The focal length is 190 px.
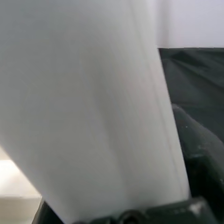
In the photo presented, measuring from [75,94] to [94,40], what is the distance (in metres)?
0.015

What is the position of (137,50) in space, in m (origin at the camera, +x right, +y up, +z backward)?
(0.007, 0.017, -0.051)

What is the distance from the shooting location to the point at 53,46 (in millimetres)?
49

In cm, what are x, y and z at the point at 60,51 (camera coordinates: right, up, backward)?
(-1.3, 1.6, -4.9)

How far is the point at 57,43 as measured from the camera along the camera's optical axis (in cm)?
4.9

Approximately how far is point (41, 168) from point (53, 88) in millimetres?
28

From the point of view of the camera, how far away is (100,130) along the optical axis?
57 millimetres

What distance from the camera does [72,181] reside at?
0.063 meters

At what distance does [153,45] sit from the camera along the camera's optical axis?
5.3 cm

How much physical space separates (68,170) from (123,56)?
0.129ft

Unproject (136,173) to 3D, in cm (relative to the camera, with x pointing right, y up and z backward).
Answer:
(0.8, -2.0, -6.1)

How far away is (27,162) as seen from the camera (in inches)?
2.39

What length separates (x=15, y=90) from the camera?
0.172 ft

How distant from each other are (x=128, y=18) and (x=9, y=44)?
0.104 feet

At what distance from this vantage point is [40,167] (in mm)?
61

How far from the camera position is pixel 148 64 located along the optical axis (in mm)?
53

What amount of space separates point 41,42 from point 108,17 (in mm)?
18
